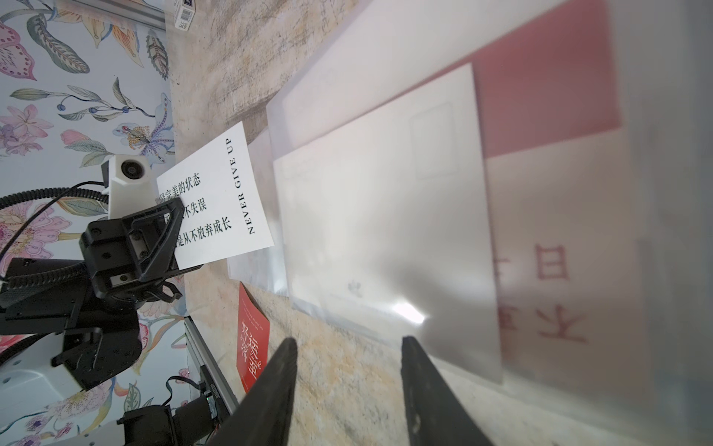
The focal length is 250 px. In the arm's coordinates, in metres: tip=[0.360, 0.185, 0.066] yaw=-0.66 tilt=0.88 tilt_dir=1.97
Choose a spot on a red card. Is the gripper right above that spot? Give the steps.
Red card: at (253, 324)
Where the gripper would land: (391, 330)
Offset right in the picture ~ -0.234 m
Offset up in the picture ~ -0.094 m, after correcting for the viewing angle (in raw pixels, the point is above the landing spot)
Picture right, in the arm's axes = (cos(yaw), sin(yaw)) = (cos(-0.66), sin(-0.66)) = (0.790, -0.613)
Picture up, in the arm's axes = (-sin(yaw), cos(yaw)) = (0.613, 0.790)
Move = offset right * picture right + offset up * picture up = -0.234 * (0.790, -0.613) + (-0.094) * (0.613, 0.790) = (-0.242, 0.069) m
Goal = tip + move = (0.360, 0.185) + (-0.242, 0.069) = (0.118, 0.254) m
Length of the move = sqrt((-0.242)**2 + 0.069**2) = 0.252 m
Lined up (within 0.02 m)? 0.252 >= 0.02, so no
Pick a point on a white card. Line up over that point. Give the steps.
White card: at (224, 226)
Where the gripper would land: (391, 330)
Offset right in the picture ~ -0.156 m
Offset up in the picture ~ 0.031 m
Picture right, in the arm's axes = (cos(yaw), sin(yaw)) = (cos(-0.66), sin(-0.66)) = (0.790, -0.613)
Picture up, in the arm's axes = (-sin(yaw), cos(yaw)) = (0.613, 0.790)
Move = offset right * picture right + offset up * picture up = -0.156 * (0.790, -0.613) + 0.031 * (0.613, 0.790) = (-0.104, 0.120) m
Goal = tip + move = (0.360, 0.185) + (-0.104, 0.120) = (0.256, 0.305) m
Length of the move = sqrt((-0.104)**2 + 0.120**2) = 0.159 m
Lined up before moving (within 0.02 m)? 0.159 >= 0.02, so no
